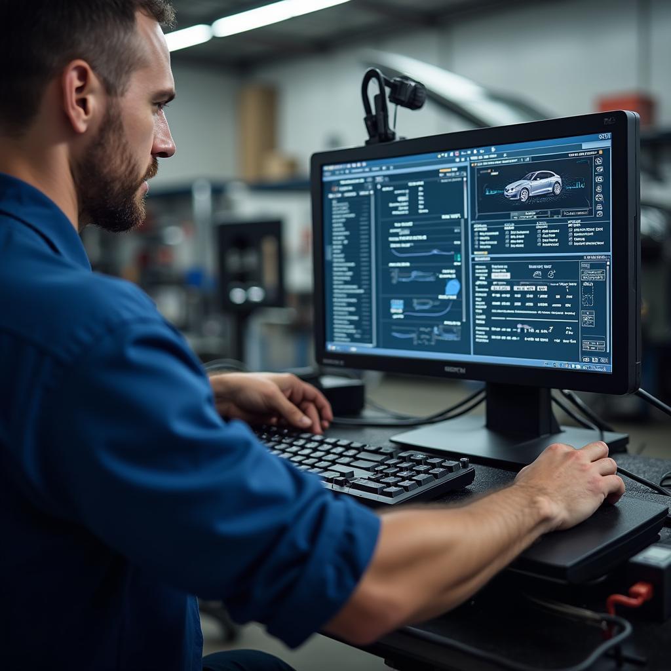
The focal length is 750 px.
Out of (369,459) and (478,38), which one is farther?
(478,38)

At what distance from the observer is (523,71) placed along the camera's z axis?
20.0 ft

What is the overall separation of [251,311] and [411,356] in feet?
3.84

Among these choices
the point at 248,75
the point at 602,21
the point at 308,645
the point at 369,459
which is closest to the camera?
the point at 369,459

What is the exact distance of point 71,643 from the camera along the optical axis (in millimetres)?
604

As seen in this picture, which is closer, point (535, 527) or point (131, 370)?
point (131, 370)

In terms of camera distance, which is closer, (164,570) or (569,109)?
(164,570)

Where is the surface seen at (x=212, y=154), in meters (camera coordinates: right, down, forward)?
(-1.33, -1.96, 8.14)

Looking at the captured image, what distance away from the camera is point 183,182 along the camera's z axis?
7.40 meters

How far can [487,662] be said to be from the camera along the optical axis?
561 mm

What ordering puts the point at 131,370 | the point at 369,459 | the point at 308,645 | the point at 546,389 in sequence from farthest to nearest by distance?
the point at 308,645
the point at 546,389
the point at 369,459
the point at 131,370

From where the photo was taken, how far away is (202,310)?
6.06 meters

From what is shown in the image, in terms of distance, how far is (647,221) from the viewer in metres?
1.36

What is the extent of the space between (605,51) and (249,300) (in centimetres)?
457

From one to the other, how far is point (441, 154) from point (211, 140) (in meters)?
7.50

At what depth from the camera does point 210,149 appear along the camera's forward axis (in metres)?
8.12

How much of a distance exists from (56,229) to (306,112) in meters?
7.26

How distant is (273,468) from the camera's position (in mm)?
550

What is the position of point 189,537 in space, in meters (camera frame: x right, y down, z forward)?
(-0.10, 0.14, 0.51)

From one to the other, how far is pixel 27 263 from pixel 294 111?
750cm

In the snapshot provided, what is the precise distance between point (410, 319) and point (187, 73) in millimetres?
7519

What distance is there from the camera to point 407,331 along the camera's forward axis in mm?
1089

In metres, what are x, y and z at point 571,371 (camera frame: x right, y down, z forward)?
(0.28, 0.04, 0.91)
